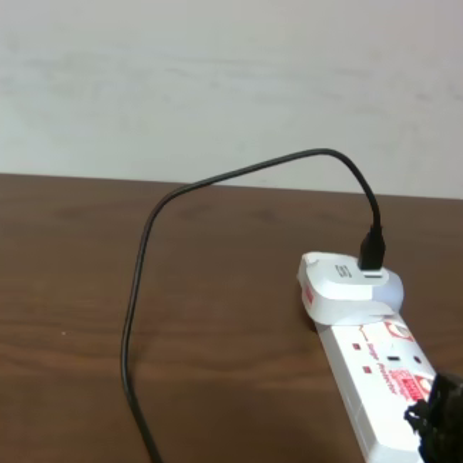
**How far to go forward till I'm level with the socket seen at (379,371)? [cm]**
The socket seen at (379,371) is 17.0 cm ahead.

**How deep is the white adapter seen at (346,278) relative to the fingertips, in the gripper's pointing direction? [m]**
Roughly 0.225 m ahead of the tips.

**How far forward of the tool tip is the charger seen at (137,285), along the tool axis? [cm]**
24.9 cm forward.

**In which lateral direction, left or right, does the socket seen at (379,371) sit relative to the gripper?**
My answer: right.

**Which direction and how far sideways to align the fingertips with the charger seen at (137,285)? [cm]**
3.7 cm left.

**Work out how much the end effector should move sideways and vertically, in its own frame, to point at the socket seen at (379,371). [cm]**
It's 12.7 cm right and 12.2 cm down.

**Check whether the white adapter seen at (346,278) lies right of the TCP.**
yes

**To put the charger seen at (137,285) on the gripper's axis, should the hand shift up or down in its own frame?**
It's down in the gripper's frame.

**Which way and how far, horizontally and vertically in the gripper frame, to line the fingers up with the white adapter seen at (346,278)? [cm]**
It's 11.7 cm right and 8.3 cm down.

